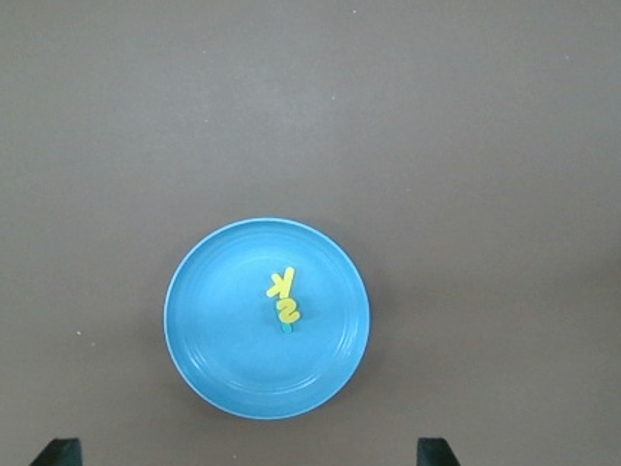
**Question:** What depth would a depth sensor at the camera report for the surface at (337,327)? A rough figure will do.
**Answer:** around 22 inches

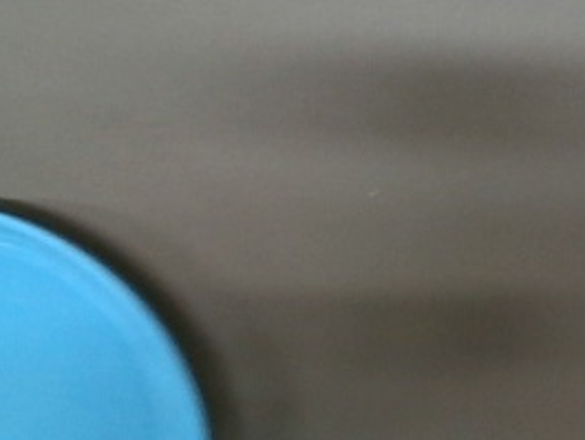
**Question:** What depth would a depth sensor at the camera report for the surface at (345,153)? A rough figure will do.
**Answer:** around 13 inches

